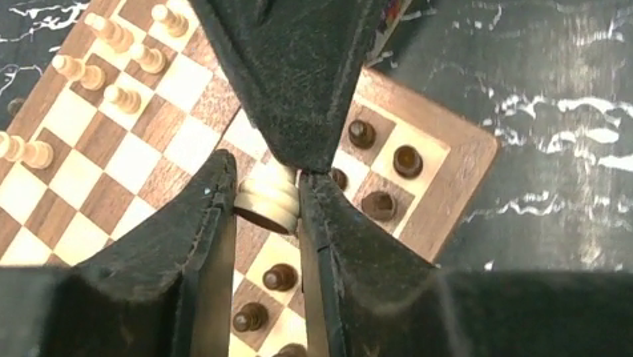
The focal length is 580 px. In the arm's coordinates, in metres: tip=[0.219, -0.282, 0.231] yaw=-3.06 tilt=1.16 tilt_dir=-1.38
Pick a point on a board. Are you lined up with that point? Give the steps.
Board: pixel (39, 216)
Spot straight below the gripper: (355, 221)
Error right in the picture: about -0.206 m
Error up in the picture: about 0.005 m
Picture right, in the arm's axes = (cos(yaw), sin(yaw)) = (cos(-3.06), sin(-3.06)) = (-0.997, -0.082)
Picture up, in the arm's axes = (-sin(yaw), cos(yaw)) = (0.082, -0.997)
Move = error right * picture right + error up * picture up = -0.206 * (-0.997, -0.082) + 0.005 * (0.082, -0.997) = (0.206, 0.012) m
Goal = tip + move = (0.219, -0.282) + (0.206, 0.012) = (0.425, -0.270) m
Distance to move = sqrt(0.206^2 + 0.012^2) = 0.206 m
Lined up (within 0.02 m)? 0.206 >= 0.02, so no
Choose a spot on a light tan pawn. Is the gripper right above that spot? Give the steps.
Light tan pawn: pixel (77, 72)
Spot straight below the gripper: (355, 221)
Error right in the picture: about -0.169 m
Error up in the picture: about 0.093 m
Picture right, in the arm's axes = (cos(yaw), sin(yaw)) = (cos(-3.06), sin(-3.06)) = (-0.997, -0.082)
Picture up, in the arm's axes = (-sin(yaw), cos(yaw)) = (0.082, -0.997)
Move = error right * picture right + error up * picture up = -0.169 * (-0.997, -0.082) + 0.093 * (0.082, -0.997) = (0.176, -0.079) m
Goal = tip + move = (0.219, -0.282) + (0.176, -0.079) = (0.395, -0.361) m
Distance to move = sqrt(0.176^2 + (-0.079)^2) = 0.193 m
Lined up (within 0.02 m)? 0.193 >= 0.02, so no
